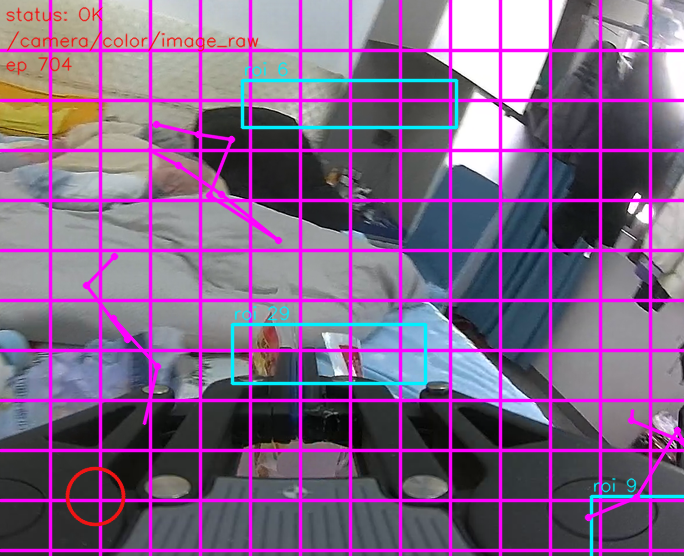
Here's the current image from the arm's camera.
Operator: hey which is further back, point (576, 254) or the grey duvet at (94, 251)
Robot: Point (576, 254) is further away.
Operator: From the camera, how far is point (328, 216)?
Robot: Looks like 4.1 feet.
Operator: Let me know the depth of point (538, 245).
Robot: About 7.7 feet from the camera.
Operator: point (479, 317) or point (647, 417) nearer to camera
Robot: Point (647, 417) is closer to the camera.
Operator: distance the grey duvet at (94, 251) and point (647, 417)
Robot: Around 8.2 feet.
